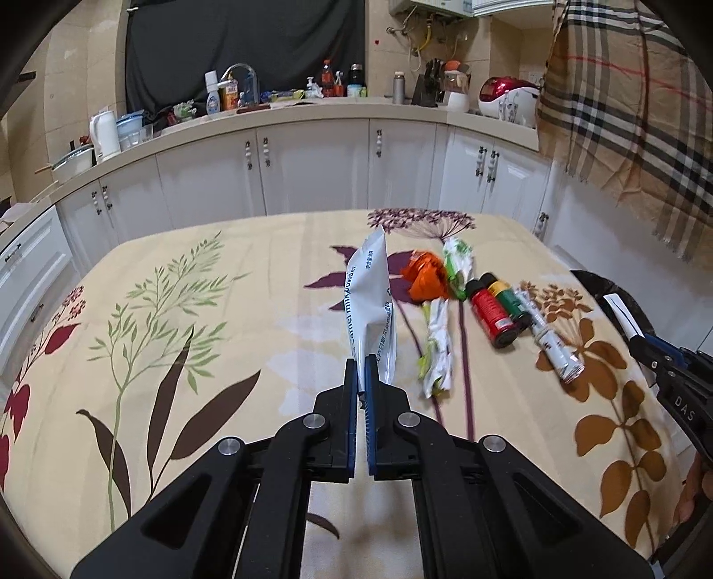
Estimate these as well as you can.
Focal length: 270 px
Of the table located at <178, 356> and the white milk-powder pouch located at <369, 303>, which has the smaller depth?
The white milk-powder pouch.
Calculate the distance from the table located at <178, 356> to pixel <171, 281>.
13.0 centimeters.
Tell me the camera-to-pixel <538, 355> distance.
19.7 centimeters.
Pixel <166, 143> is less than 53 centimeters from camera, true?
No.
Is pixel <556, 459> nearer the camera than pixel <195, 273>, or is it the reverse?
Pixel <556, 459>.
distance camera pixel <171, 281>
27.3 centimeters.
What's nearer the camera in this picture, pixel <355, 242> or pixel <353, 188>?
Pixel <355, 242>.
